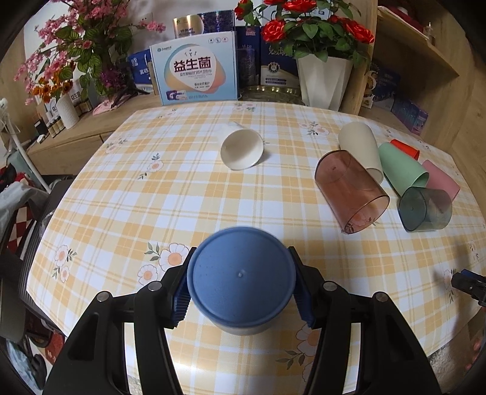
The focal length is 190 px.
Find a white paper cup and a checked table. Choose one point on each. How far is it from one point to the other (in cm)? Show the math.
White paper cup: at (241, 149), depth ≈ 27.2 cm
Checked table: at (182, 197), depth ≈ 25.1 cm
Offset in the image plane ≈ 11.0 cm
Depth offset = 27.2 - 25.1 = 2.1 cm
Total distance = √(offset in the image plane² + depth offset²) = √(11.0² + 2.1²) = 11.2 cm
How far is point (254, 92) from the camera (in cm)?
58.6
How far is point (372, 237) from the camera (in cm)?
20.2
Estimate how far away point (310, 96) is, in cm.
45.6
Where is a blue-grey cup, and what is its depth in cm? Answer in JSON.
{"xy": [241, 278], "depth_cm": 8.3}
